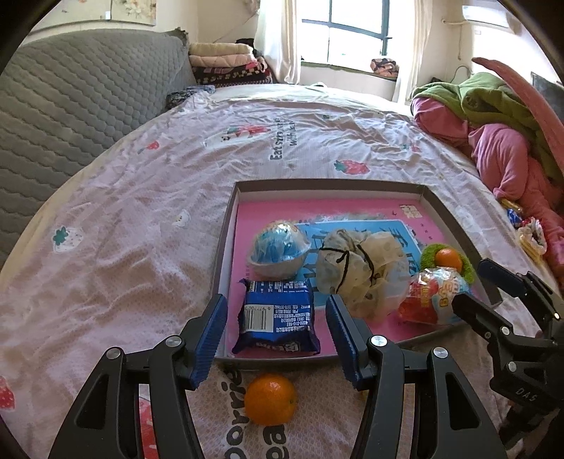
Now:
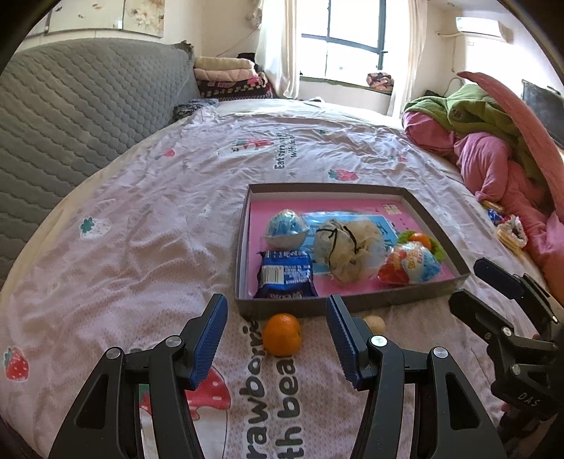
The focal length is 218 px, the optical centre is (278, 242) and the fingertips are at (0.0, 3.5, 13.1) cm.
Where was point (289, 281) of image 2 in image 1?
[281, 328]
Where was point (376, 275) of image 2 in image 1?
[397, 311]
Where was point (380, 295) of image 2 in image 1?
[402, 345]
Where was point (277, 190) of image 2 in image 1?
[272, 188]
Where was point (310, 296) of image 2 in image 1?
[309, 352]
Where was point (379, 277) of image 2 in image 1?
[400, 314]
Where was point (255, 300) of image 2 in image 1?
[233, 357]
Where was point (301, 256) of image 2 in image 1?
[298, 290]
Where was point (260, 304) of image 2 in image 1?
[241, 361]
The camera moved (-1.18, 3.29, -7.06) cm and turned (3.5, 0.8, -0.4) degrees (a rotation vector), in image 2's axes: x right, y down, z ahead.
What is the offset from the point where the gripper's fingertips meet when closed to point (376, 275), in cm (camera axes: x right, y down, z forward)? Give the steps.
Same point in image 1: (397, 311)
Lens distortion: too large to triangulate
Depth by eye ≈ 24.2 cm
Right of the camera ≈ 11.8 cm
Down from the camera ≈ 3.9 cm
From the fingertips = (right, down, depth) - fingertips = (11.8, 3.9, 24.2) - (0.0, 3.5, 13.1) = (11.8, 0.4, 11.1) cm
If I closed now, would that point be between the fingertips? no
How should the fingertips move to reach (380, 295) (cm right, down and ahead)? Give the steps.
Same point in image 1: (402, 345)
Lens distortion: too large to triangulate
Depth by eye ≈ 20.2 cm
Right of the camera ≈ 10.5 cm
Down from the camera ≈ 5.4 cm
From the fingertips = (right, down, depth) - fingertips = (10.5, 5.4, 20.2) - (0.0, 3.5, 13.1) = (10.5, 1.9, 7.1) cm
If I closed now, would that point be between the fingertips? no
